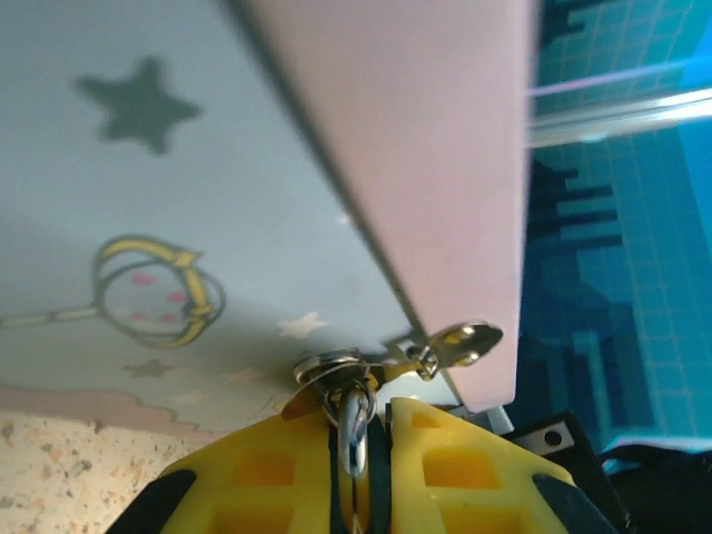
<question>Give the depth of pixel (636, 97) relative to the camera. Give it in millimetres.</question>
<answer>I'd estimate 694 millimetres.</answer>
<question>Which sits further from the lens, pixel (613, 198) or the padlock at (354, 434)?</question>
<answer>Pixel (613, 198) sits farther back.</answer>
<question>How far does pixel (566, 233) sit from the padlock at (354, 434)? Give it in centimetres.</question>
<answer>Roughly 73.1 centimetres.</answer>
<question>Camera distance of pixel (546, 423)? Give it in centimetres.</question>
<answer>I'd estimate 16.4 centimetres.</answer>
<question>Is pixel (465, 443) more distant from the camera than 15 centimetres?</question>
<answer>Nope.</answer>
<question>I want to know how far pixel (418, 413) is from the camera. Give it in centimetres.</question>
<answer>The depth is 8.4 centimetres.</answer>
